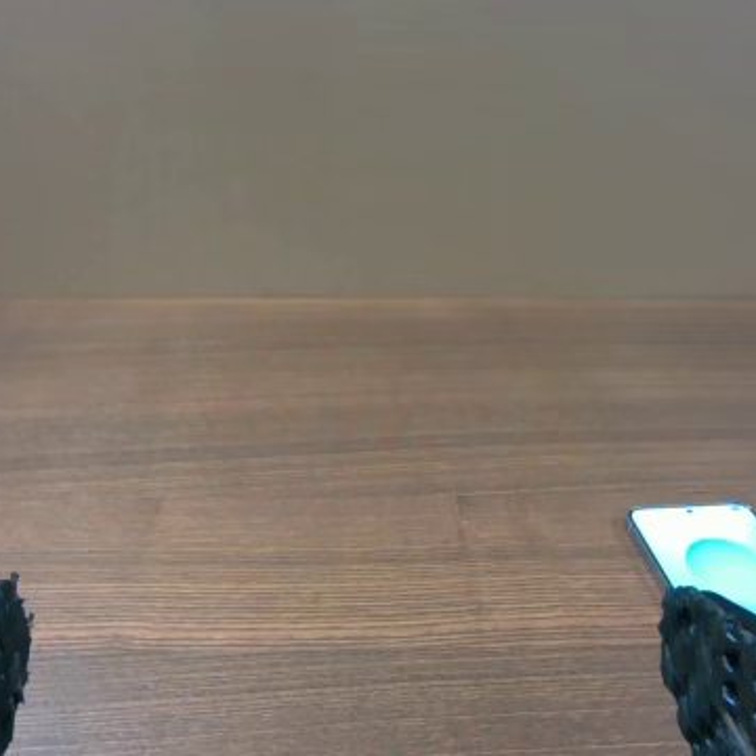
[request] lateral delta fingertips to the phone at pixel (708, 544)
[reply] Approximately 17.8 cm right.
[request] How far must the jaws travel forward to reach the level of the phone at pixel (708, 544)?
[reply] 20.2 cm.
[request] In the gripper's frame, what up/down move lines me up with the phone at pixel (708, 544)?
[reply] Move 15.4 cm down.
